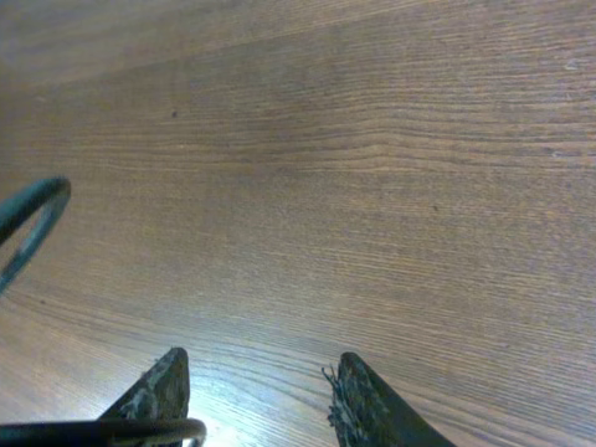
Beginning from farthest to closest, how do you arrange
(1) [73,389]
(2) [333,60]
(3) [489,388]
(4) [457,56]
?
1. (1) [73,389]
2. (2) [333,60]
3. (4) [457,56]
4. (3) [489,388]

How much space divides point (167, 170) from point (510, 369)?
0.297 meters

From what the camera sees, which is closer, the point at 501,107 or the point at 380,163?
the point at 501,107

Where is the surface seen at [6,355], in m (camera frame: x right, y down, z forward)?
(-0.353, 0.161, 0.458)

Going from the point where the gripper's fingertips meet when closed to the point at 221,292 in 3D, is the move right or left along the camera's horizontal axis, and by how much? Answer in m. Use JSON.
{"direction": "left", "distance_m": 0.053}

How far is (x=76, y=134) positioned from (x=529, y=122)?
1.408 feet

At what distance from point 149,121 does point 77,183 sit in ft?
0.401

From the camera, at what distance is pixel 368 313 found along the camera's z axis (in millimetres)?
261

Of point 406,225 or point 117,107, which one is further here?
point 117,107

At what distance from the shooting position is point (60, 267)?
0.423 metres

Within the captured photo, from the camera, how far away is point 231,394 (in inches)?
11.95

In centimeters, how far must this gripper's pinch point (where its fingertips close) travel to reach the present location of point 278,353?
20.3

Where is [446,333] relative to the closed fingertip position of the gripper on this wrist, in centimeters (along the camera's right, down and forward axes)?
(9.3, 2.9, 14.5)

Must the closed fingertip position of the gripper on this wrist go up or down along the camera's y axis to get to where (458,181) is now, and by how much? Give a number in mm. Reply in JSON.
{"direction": "up", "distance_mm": 59}

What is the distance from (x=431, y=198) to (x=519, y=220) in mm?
48

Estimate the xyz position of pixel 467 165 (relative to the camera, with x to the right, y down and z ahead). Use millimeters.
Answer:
(98, -34, 243)

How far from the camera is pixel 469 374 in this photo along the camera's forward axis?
0.232m

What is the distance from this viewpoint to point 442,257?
244 mm

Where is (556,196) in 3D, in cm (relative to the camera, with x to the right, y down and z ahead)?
(13.5, -1.4, 22.2)

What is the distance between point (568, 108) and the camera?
0.223 metres

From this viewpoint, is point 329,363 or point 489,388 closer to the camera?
point 489,388

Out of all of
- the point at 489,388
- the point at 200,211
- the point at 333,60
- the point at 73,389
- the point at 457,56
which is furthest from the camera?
the point at 73,389

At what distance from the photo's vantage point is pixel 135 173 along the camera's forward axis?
379mm

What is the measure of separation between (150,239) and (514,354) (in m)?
0.290

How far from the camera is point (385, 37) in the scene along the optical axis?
274mm

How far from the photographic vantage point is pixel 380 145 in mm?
269
